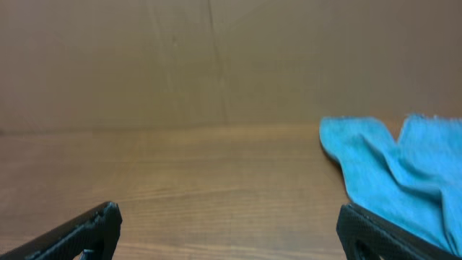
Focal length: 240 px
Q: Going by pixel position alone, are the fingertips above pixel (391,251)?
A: Yes.
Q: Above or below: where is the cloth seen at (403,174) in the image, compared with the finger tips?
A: In the image, the cloth seen at (403,174) is above the finger tips.
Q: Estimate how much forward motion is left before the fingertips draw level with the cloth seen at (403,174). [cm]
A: Around 24.6 centimeters to go.
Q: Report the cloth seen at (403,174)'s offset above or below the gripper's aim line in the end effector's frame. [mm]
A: Move 155 millimeters down.
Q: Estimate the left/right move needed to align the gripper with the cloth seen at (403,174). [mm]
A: Approximately 284 millimeters to the right.
